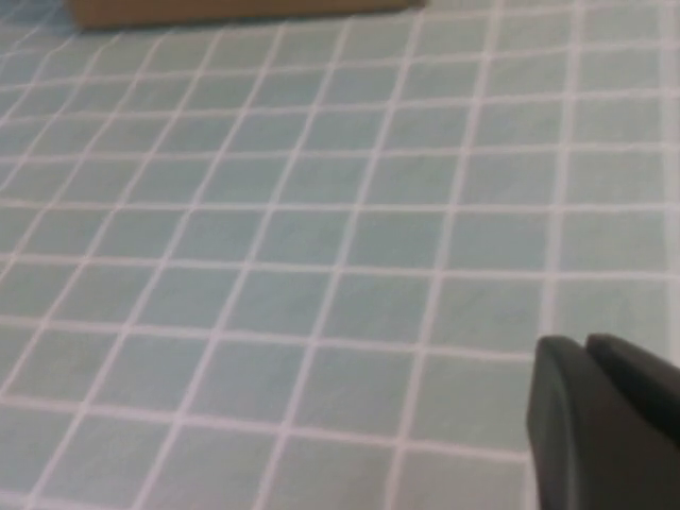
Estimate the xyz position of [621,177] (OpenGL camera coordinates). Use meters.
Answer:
(0.136, 0.040, -0.305)

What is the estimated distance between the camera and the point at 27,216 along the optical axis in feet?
1.260

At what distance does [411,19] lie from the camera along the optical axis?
0.430 metres

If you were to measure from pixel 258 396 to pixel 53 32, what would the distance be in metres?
0.414

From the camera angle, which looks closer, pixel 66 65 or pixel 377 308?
pixel 377 308

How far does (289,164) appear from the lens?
1.191 feet

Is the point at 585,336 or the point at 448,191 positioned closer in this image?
the point at 585,336

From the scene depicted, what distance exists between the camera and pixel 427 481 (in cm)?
23.1

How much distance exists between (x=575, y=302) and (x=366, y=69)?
211 millimetres

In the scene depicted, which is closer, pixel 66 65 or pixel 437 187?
pixel 437 187

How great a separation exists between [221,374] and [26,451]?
88 millimetres

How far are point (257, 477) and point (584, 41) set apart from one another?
0.993 ft

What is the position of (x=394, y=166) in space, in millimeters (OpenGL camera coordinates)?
(34, 52, -344)

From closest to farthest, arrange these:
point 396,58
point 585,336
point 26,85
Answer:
point 585,336 → point 396,58 → point 26,85

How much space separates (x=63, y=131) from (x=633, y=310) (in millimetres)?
365

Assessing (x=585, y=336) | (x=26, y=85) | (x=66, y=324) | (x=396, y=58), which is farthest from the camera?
(x=26, y=85)

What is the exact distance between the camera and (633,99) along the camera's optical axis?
0.337m

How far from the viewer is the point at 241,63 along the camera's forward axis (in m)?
0.443

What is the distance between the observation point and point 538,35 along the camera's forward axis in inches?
15.30

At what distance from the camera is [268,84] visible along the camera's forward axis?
419mm

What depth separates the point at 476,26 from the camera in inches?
16.11

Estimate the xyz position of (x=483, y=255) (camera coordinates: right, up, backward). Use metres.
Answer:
(0.069, 0.003, -0.293)

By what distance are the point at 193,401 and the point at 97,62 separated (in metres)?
0.321
